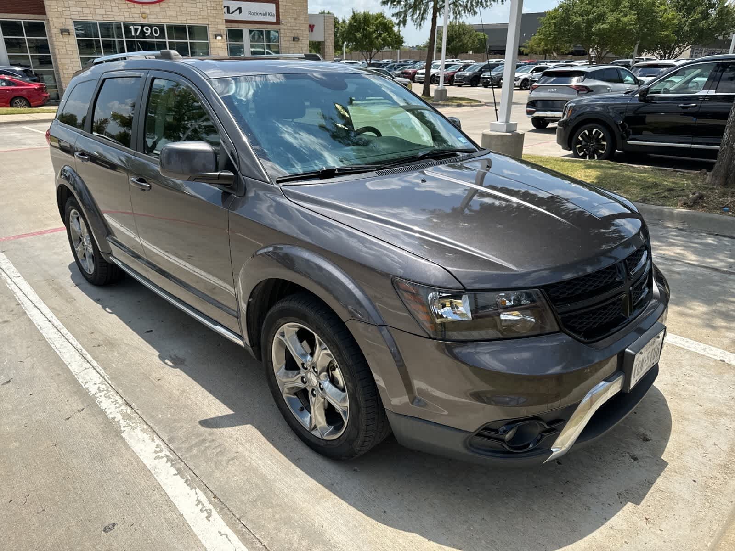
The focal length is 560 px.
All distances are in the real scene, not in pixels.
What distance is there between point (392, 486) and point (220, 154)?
1.88 meters

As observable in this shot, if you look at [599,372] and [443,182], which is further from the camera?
[443,182]

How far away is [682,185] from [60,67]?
26868 mm

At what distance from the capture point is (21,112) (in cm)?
2036

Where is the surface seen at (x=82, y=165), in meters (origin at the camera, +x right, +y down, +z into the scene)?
(-2.25, -0.87, 4.45)

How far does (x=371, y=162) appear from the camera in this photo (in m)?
3.09

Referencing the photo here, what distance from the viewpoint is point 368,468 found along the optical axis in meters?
2.72

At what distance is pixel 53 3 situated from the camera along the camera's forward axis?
24547 millimetres

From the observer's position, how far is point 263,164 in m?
2.84

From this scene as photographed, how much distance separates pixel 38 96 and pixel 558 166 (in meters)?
22.2

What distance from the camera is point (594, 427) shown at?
7.82ft

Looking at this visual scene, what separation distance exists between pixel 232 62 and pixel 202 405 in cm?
207

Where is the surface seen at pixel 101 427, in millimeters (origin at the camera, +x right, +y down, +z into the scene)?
(-1437, 823, 3053)

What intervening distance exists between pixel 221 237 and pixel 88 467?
130 cm

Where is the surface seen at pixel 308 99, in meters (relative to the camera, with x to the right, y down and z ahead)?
(-0.34, -1.01, 3.25)

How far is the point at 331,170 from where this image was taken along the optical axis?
2.93m

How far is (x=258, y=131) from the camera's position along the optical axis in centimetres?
298

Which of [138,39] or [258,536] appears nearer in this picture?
[258,536]

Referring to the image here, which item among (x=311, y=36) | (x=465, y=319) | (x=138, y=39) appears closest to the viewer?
(x=465, y=319)

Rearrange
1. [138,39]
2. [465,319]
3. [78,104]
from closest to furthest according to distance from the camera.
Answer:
[465,319]
[78,104]
[138,39]

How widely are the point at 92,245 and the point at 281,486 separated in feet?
10.1

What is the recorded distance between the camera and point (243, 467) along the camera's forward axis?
273 cm

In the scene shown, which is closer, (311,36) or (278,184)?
(278,184)
